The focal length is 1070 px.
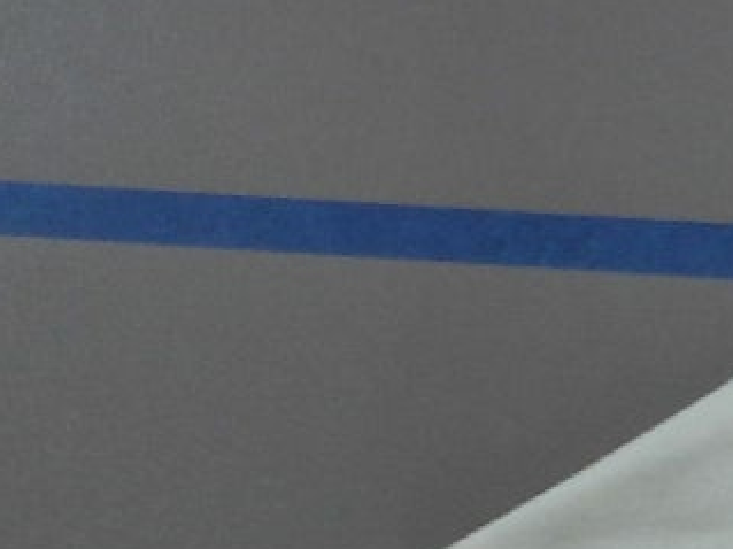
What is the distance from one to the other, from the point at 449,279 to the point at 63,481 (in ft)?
0.233

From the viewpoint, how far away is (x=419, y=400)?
176mm

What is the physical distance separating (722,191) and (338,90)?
7.0 centimetres

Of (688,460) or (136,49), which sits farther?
(136,49)

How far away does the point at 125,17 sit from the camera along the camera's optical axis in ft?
0.661

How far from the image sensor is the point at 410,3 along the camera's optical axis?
19.6cm

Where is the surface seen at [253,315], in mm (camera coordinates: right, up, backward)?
(-19, -7, -183)

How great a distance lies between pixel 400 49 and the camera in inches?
7.62

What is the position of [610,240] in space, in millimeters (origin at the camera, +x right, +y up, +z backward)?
(41, 6, -180)

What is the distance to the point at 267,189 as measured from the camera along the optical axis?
0.620 ft

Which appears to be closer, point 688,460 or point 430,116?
point 688,460

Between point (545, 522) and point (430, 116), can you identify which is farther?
point (430, 116)

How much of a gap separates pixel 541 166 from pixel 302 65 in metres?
0.048

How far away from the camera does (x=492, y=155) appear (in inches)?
7.33

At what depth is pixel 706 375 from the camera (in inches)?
6.75

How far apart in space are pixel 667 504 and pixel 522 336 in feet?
0.116

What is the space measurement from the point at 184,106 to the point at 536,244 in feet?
0.224

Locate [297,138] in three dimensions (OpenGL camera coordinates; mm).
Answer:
(-12, 24, -191)

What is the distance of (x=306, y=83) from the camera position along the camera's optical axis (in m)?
0.194

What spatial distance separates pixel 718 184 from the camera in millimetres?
180
